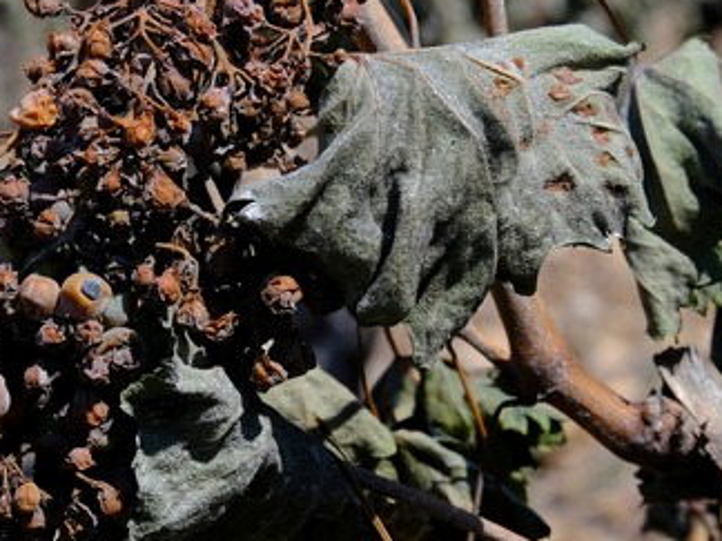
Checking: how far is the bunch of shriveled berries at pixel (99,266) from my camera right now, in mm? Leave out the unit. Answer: 652
